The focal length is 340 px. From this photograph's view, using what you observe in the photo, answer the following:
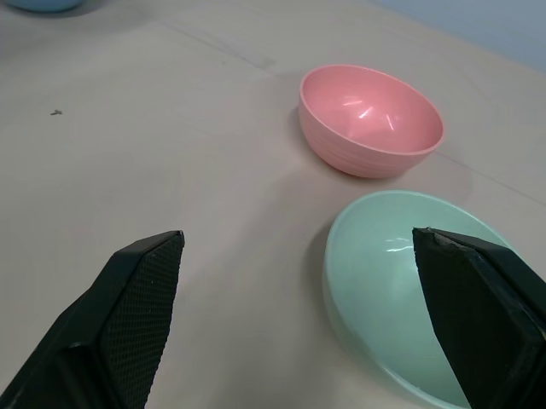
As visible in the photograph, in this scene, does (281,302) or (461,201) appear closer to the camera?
(281,302)

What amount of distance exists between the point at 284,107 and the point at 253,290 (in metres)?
0.207

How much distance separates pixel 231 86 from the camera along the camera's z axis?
0.360 meters

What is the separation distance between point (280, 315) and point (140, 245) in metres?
0.141

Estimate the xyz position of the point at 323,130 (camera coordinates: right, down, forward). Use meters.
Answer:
(0.042, -0.056, 0.259)

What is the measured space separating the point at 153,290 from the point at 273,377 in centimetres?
13.0

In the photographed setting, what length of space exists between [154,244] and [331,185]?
0.723 feet

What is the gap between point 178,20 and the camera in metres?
0.436

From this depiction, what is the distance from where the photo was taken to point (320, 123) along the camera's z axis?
0.257 m

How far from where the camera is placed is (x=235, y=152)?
0.295 metres

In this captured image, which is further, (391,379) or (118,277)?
(391,379)

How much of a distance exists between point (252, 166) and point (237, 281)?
109 mm

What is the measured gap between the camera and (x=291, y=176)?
28.7cm

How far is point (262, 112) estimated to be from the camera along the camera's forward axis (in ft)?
1.105

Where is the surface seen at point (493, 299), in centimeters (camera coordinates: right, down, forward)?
(4.3, 1.8, 6.4)

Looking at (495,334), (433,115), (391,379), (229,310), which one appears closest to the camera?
(495,334)

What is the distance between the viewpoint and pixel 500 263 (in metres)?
0.069

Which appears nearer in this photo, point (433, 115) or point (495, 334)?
point (495, 334)

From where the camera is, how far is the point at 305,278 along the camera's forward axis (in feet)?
0.740

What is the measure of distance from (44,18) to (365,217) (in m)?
0.414

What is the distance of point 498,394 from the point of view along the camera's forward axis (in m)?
0.064

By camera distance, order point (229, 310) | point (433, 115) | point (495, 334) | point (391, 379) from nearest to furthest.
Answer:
1. point (495, 334)
2. point (391, 379)
3. point (229, 310)
4. point (433, 115)

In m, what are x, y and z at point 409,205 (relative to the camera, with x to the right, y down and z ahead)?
(0.099, 0.001, 0.236)
